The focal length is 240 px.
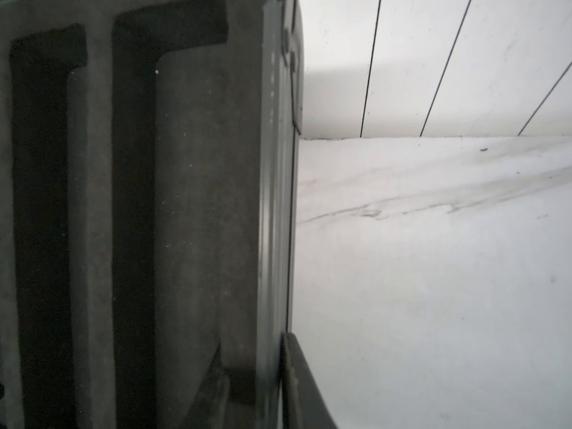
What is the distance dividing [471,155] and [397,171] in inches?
2.54

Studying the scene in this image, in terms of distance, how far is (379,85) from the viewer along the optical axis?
0.219 meters

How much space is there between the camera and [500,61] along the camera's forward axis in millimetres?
194

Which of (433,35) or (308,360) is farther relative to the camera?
(433,35)

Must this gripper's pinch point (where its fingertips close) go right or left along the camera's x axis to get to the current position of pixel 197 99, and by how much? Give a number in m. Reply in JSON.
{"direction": "left", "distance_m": 0.020}

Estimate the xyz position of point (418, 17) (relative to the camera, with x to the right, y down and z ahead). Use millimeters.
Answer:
(92, -130, 181)

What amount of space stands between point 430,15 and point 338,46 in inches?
2.46

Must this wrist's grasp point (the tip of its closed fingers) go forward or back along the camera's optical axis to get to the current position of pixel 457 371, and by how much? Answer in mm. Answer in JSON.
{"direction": "forward", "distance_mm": 57}

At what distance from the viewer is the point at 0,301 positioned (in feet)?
0.238

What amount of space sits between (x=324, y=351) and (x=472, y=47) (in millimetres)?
227

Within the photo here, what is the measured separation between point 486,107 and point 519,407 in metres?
0.198

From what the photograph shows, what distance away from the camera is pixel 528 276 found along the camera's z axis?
18.1 cm

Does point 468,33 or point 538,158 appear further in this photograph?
point 538,158

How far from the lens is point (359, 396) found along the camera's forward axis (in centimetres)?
14.8

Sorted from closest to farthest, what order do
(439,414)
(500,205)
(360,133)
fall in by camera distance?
1. (439,414)
2. (500,205)
3. (360,133)

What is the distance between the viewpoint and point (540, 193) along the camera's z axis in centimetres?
21.3

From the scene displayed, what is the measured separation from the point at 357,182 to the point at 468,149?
0.102 m

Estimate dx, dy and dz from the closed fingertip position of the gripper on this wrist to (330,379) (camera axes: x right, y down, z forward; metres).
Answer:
(0.037, 0.046, 0.060)

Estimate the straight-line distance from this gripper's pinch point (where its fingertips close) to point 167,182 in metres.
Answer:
0.070

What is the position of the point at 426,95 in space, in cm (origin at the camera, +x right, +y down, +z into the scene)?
(11.8, -9.4, 22.0)

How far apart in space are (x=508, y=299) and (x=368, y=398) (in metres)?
0.110

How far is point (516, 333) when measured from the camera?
16.1 centimetres

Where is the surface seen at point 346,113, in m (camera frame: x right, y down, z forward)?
(0.057, -0.092, 0.242)

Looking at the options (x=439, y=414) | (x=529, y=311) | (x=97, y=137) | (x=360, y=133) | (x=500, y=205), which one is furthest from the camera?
(x=360, y=133)

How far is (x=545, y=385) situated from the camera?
0.146 meters

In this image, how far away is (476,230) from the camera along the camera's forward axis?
8.03 inches
